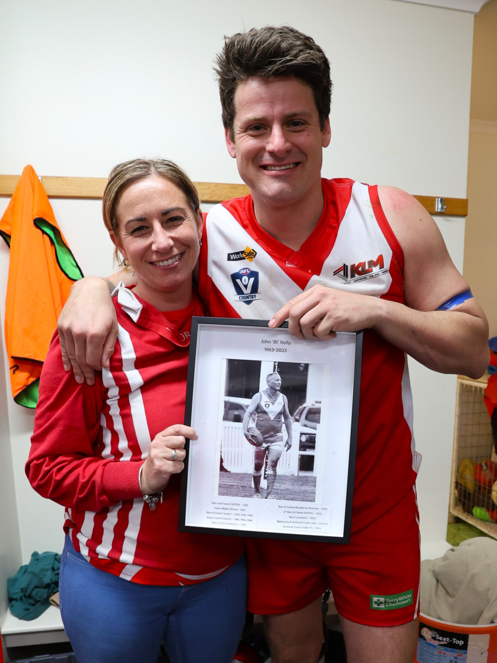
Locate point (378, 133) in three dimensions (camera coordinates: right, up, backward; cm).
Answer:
(64, 97, -233)

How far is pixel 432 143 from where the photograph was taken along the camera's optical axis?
7.77 feet

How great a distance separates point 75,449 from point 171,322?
1.13 ft

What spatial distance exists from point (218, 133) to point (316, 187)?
128cm

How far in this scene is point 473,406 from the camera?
340 centimetres

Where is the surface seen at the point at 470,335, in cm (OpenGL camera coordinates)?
(49, -1, -105)

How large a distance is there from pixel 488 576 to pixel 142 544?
1475mm

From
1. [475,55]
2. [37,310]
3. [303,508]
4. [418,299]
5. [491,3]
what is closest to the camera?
[303,508]

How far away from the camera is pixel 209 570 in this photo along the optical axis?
1041mm

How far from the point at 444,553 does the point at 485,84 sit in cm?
333

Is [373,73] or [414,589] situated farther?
[373,73]

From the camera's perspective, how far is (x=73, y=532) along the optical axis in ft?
3.58

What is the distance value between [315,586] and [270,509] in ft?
1.31

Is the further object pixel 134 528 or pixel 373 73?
pixel 373 73

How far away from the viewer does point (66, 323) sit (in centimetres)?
101

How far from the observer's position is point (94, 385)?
1.02 metres

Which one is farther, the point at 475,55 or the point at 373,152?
the point at 475,55

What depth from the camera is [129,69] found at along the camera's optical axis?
2.14 m

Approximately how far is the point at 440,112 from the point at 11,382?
2.39 meters

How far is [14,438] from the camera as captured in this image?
2.16m

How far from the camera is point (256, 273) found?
1141 millimetres

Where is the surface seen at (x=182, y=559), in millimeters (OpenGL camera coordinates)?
(-141, -485, -1009)

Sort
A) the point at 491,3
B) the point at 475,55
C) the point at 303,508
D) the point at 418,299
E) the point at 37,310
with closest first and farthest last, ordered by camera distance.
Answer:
the point at 303,508 → the point at 418,299 → the point at 37,310 → the point at 491,3 → the point at 475,55
